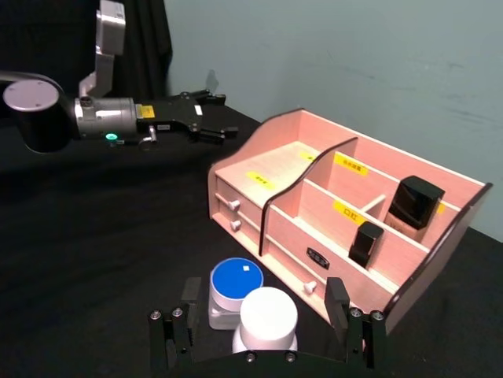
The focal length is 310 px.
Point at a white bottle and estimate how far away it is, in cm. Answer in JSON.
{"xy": [267, 318], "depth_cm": 18.5}
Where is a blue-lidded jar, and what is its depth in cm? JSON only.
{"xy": [233, 287], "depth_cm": 30.8}
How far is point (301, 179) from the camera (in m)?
0.385
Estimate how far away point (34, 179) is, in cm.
53.9
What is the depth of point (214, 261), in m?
0.408
